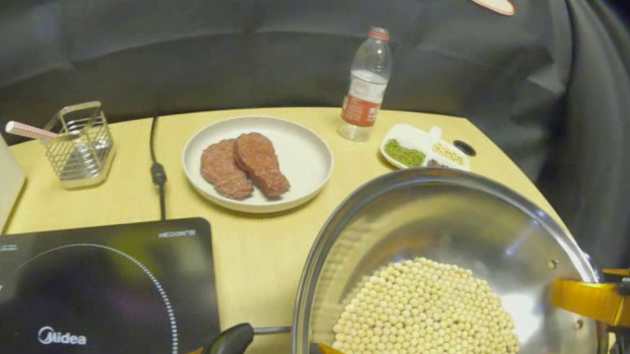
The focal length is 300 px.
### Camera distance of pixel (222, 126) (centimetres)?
36.7 cm

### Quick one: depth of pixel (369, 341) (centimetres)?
16.0 cm

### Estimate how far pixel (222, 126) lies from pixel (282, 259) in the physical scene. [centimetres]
22.0 cm

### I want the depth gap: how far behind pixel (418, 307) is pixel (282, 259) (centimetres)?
5.1 cm

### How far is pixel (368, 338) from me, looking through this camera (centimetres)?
16.1 cm

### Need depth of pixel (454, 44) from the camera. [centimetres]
46.2 cm

